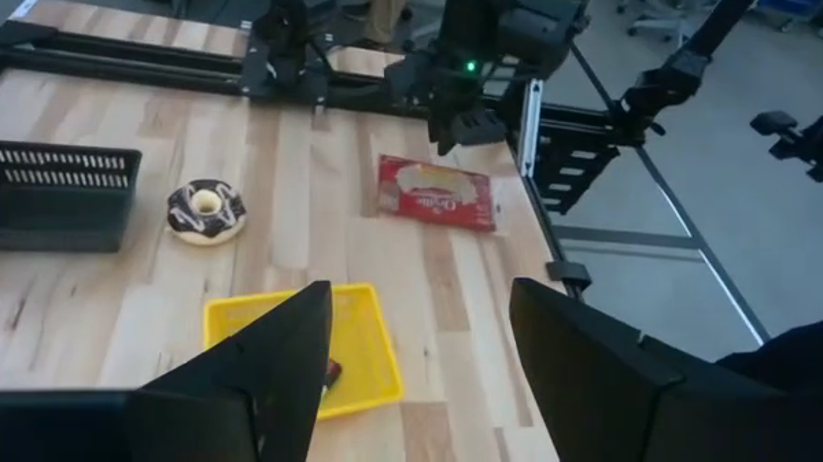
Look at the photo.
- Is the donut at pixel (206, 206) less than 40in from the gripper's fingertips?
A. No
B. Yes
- B
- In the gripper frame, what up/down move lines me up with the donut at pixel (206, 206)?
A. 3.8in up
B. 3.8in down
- B
